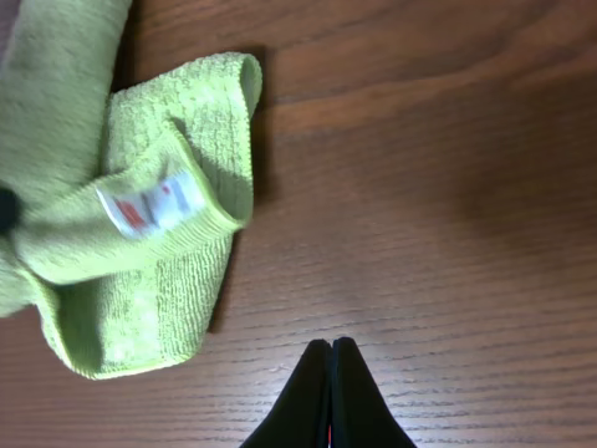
1. Is the spot at pixel (305, 20) or the spot at pixel (498, 178) the nearer one? Return JSON.
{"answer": "spot at pixel (498, 178)"}
2. How far is the spot at pixel (305, 20) located from the spot at pixel (8, 271) in millimeters? Return JSON.
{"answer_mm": 178}
3. Give me the direct distance from the spot at pixel (498, 178) to the spot at pixel (71, 372). (in millimeters) Return JSON.
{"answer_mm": 243}
4. What's the distance from my viewpoint to the spot at pixel (8, 271) in millimeters? Return JSON.
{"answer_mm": 190}
